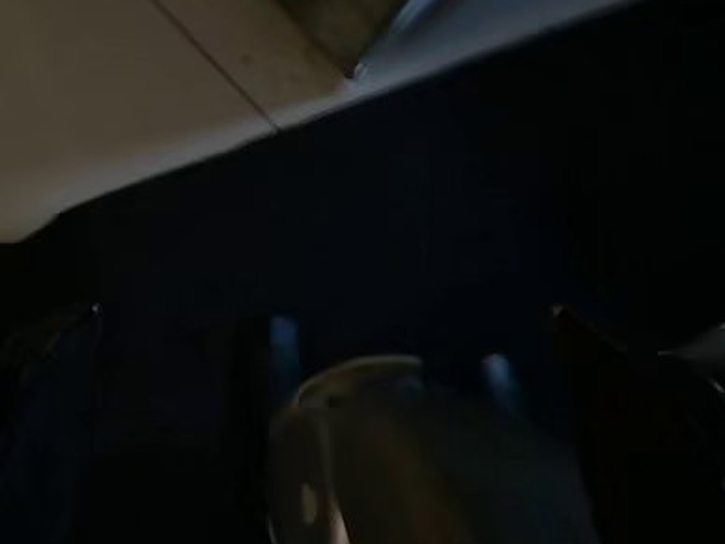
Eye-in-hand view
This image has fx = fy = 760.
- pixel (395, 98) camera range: 73.5 cm
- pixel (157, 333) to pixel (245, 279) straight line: 9.0 cm
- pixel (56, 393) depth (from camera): 8.5 cm
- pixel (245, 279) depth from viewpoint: 66.8 cm
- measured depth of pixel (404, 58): 74.5 cm
